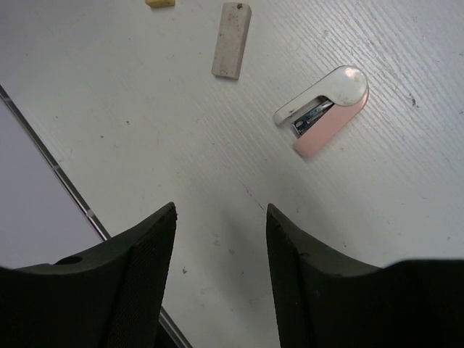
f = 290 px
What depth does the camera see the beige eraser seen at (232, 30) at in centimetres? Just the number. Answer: 21.8
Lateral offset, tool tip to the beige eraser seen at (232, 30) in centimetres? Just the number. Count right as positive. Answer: 0.5
